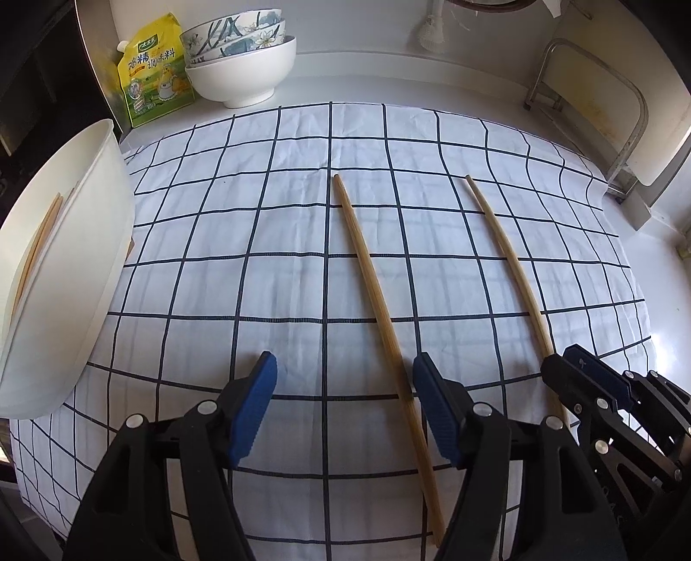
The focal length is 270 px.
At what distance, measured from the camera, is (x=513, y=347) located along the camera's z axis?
12.7 cm

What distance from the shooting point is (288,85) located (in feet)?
0.920

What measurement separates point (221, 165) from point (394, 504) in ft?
0.855

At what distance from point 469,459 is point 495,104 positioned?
44.6 centimetres

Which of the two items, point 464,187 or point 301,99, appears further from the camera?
point 301,99

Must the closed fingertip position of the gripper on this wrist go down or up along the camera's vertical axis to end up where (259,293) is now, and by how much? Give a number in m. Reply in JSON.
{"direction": "up", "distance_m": 0.032}

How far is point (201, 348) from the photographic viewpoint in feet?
0.409

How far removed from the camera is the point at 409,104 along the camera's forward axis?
0.255 m

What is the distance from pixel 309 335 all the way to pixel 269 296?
1.21 inches

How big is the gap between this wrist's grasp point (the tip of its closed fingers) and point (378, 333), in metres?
0.021

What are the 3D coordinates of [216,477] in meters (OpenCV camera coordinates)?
(-0.031, 0.046, 0.046)

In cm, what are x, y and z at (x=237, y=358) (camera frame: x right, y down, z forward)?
(-5.4, 3.5, 12.3)

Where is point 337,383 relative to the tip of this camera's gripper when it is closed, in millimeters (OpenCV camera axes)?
(-3, 10, -10)

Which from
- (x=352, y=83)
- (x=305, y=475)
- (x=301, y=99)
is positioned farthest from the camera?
(x=352, y=83)

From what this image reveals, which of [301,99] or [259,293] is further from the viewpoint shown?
[301,99]

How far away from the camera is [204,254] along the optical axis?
0.495 ft

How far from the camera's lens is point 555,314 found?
5.29 inches

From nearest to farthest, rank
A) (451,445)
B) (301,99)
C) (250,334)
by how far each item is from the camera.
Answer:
(451,445)
(250,334)
(301,99)

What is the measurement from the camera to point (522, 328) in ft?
0.432

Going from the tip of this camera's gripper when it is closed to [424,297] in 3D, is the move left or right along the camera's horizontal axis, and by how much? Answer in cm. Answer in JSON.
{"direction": "right", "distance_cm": 4.4}

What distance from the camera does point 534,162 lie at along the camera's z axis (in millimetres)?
188

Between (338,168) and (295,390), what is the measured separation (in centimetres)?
15.6

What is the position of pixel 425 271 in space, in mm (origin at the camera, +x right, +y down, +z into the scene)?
(47, -10, 148)

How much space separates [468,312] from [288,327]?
9.8cm

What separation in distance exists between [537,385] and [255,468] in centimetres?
15.8

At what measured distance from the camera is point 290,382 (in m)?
0.119

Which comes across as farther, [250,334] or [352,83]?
[352,83]
